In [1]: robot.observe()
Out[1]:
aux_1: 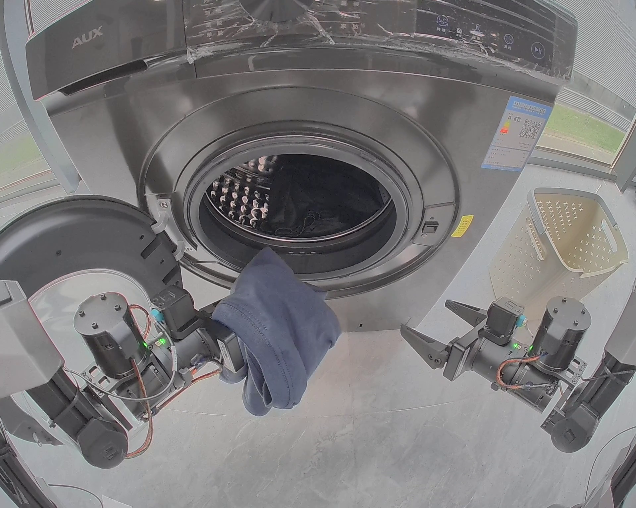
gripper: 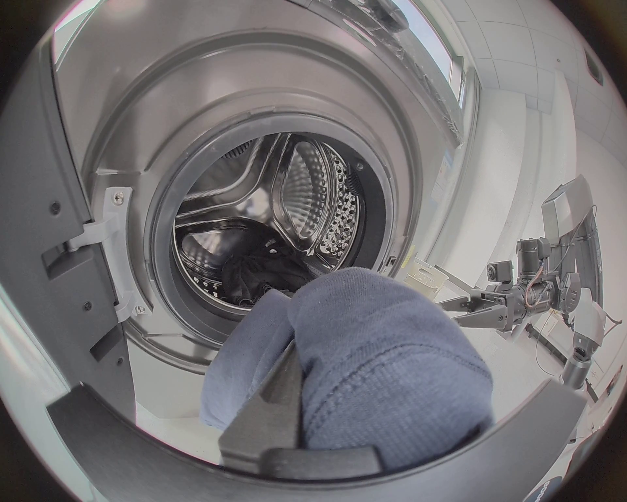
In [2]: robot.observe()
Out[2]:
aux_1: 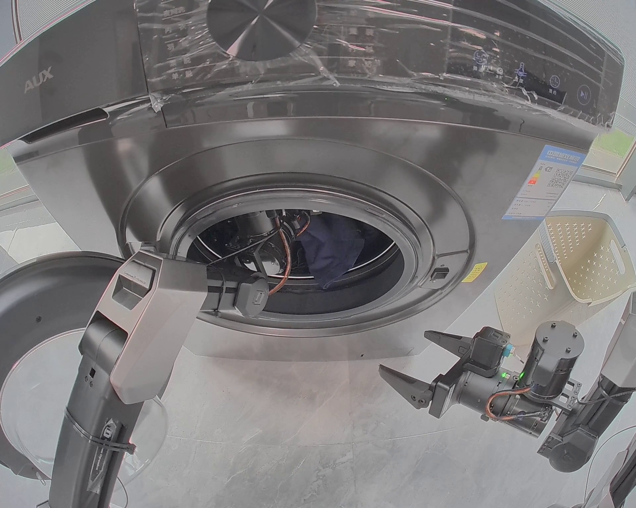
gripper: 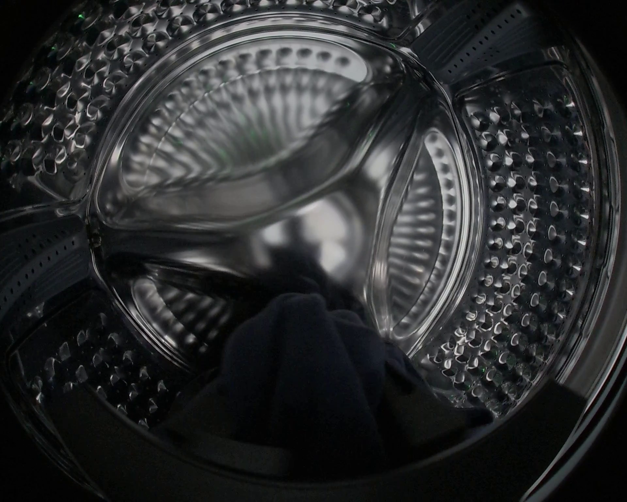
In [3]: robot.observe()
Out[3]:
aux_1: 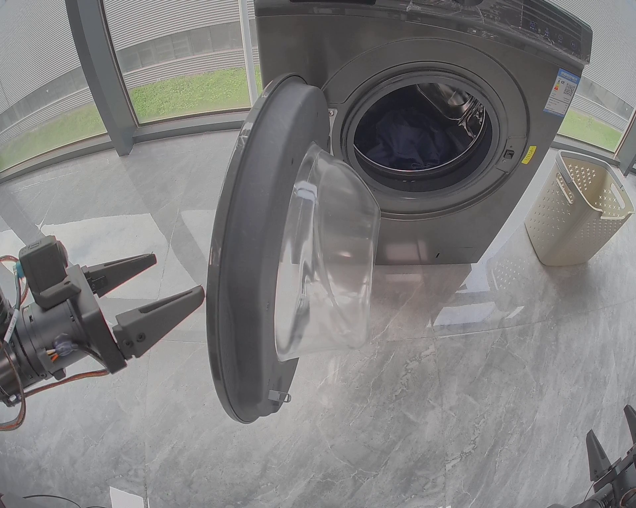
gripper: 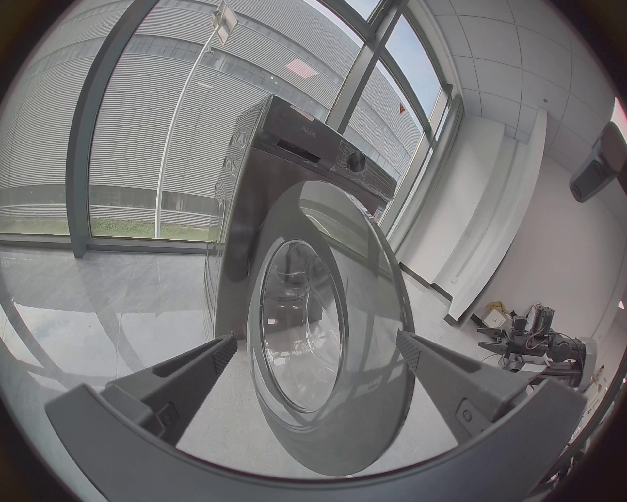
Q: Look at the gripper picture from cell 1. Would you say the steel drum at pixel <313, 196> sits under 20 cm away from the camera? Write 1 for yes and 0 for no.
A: 0
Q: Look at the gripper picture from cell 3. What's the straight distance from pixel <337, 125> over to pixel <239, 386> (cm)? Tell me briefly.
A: Straight-line distance, pixel <337, 125> to pixel <239, 386>: 151.3 cm.
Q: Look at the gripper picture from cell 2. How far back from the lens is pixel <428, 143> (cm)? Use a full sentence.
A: The distance between the camera and pixel <428, 143> comes out to 15.3 cm.
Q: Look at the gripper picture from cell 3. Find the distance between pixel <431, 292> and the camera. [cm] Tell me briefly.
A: Along the camera's viewing axis, pixel <431, 292> is 220.8 cm out.
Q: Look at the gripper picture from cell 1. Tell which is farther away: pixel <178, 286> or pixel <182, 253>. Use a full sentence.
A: Comparing pixel <178, 286> with pixel <182, 253>, the object at greater depth is pixel <182, 253>.
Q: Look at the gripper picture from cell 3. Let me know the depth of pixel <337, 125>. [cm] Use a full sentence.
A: The estimated depth of pixel <337, 125> from the camera is 100.3 cm.
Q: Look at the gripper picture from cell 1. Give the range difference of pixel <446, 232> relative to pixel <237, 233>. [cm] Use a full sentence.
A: The additional distance from the camera to pixel <446, 232>, beyond pixel <237, 233>, is 133.7 cm.
